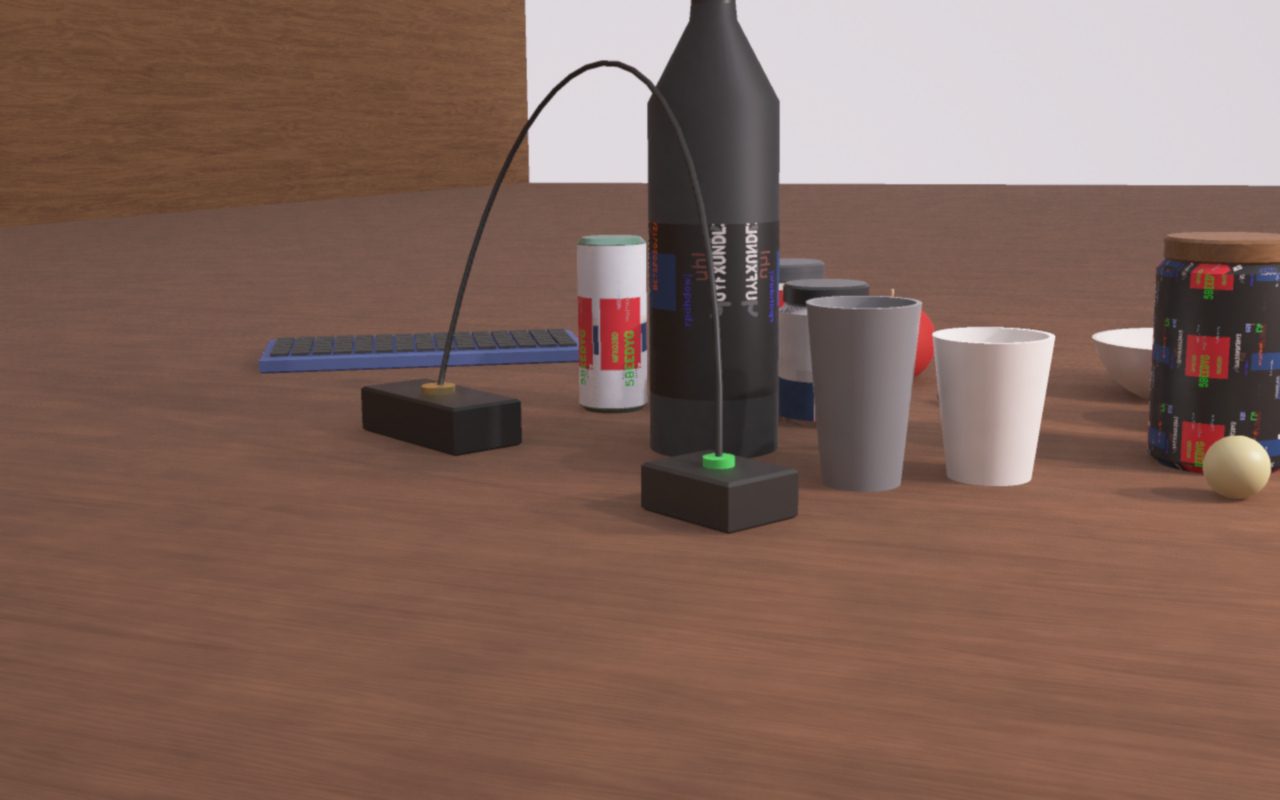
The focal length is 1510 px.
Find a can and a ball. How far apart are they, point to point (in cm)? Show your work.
Can: pixel (612, 323), depth ≈ 114.4 cm
Ball: pixel (1236, 467), depth ≈ 86.0 cm
Gap in the image plane ≈ 37.4 cm
Depth gap = 114.4 - 86.0 = 28.4 cm
Total distance = √(gap in the image plane² + depth gap²) = √(37.4² + 28.4²) = 47.0 cm
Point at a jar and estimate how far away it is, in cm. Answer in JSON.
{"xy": [1215, 346], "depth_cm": 92.0}
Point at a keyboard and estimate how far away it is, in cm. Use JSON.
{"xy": [418, 350], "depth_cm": 139.6}
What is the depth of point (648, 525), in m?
0.83
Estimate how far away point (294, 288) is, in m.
2.10
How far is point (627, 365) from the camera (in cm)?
115.2
